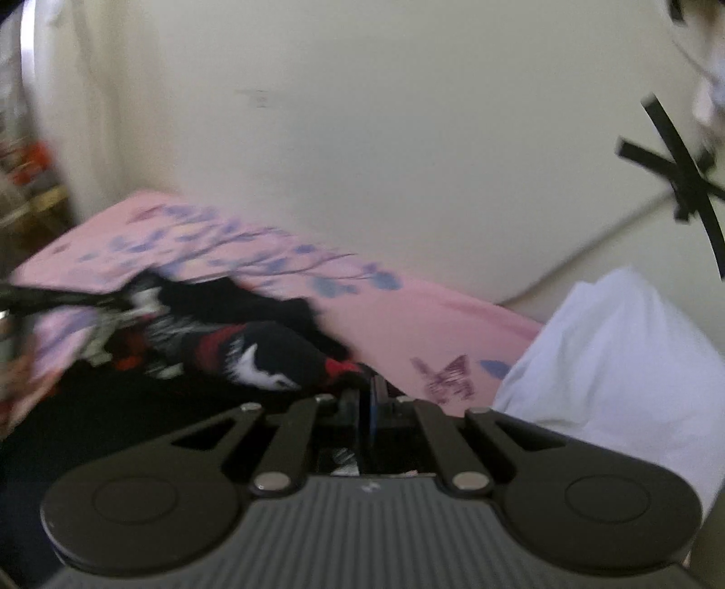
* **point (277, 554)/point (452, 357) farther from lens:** point (452, 357)
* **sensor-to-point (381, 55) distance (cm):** 28
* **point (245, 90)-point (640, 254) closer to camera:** point (640, 254)
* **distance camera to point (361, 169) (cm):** 38
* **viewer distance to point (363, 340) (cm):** 39
